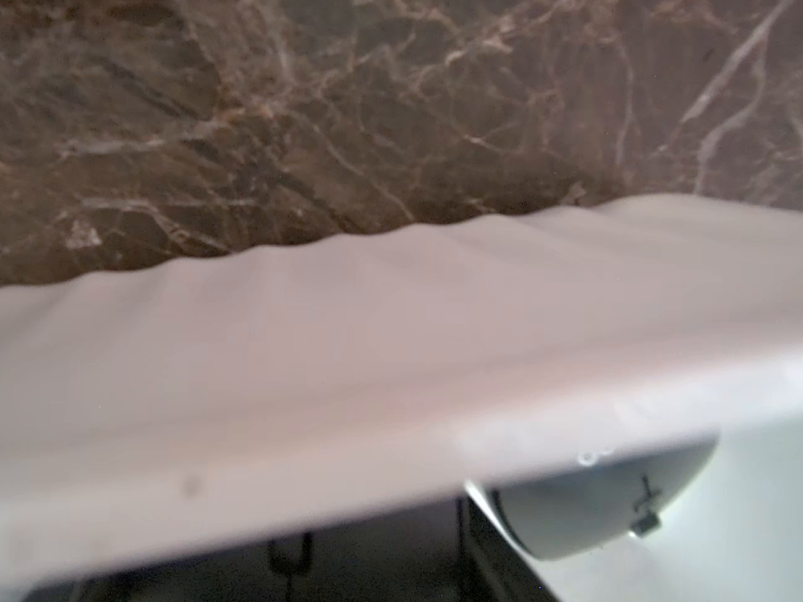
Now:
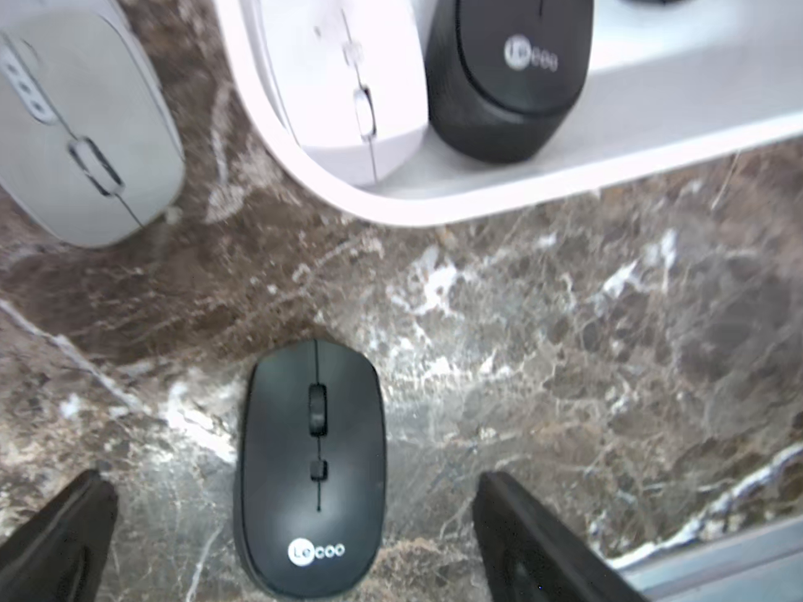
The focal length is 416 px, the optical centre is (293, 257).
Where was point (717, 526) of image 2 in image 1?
out of view
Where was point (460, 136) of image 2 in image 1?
out of view
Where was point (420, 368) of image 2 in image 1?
out of view
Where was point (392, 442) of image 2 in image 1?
out of view
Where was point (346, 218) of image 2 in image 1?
out of view
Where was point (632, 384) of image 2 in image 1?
out of view
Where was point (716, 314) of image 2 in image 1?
out of view
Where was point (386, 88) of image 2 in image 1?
out of view
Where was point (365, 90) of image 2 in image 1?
out of view
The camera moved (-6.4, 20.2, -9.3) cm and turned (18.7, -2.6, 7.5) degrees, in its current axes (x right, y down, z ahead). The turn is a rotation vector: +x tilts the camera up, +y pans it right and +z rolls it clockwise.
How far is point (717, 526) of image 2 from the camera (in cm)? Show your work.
Same point in image 1: out of view, so can't triangulate
Depth by eye ≈ 20.8 cm
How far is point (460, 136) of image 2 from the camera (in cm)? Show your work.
Same point in image 1: out of view, so can't triangulate
Depth by eye ≈ 16.0 cm
